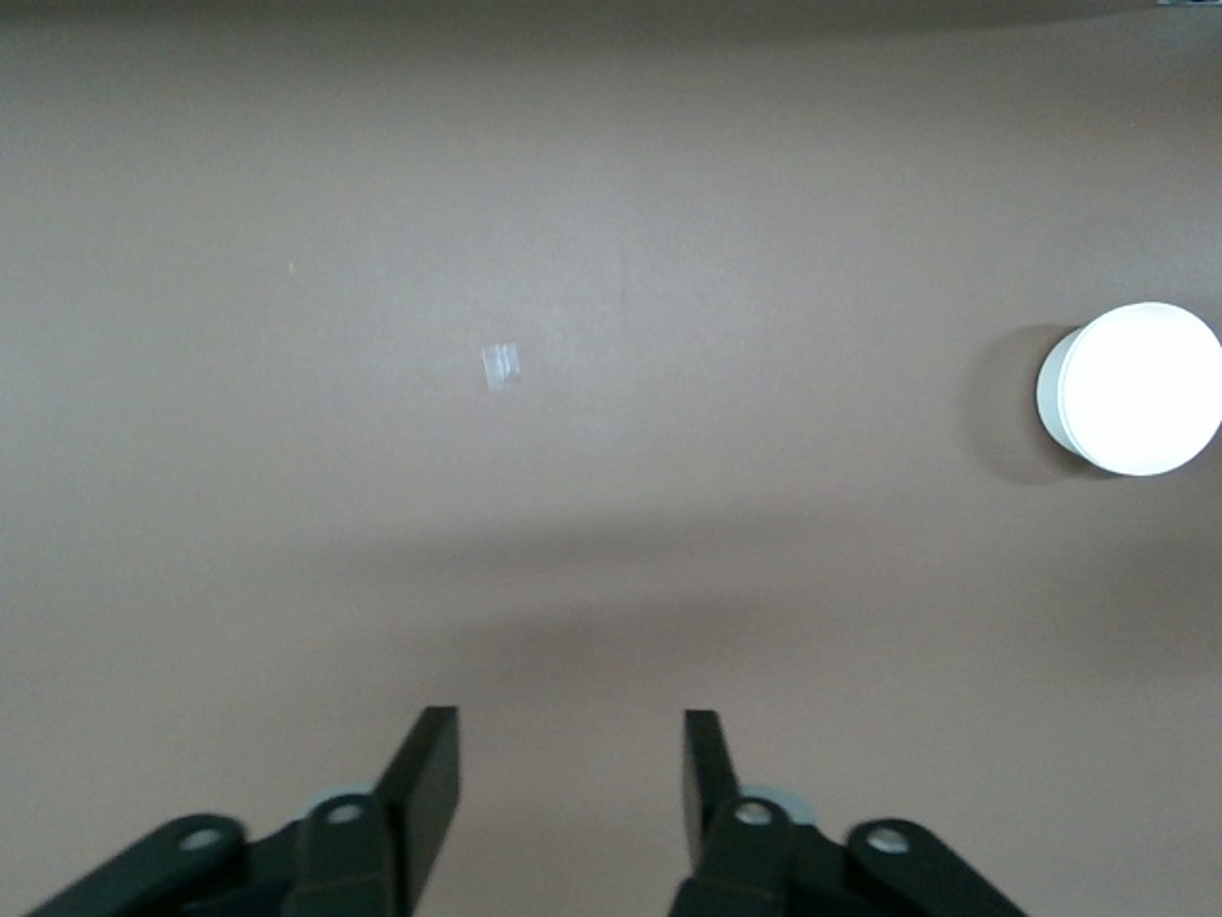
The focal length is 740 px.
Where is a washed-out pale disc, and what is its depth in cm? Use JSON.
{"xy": [1133, 390], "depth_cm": 54.2}
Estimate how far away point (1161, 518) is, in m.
0.568
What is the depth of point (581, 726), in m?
0.555
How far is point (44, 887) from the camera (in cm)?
54.5
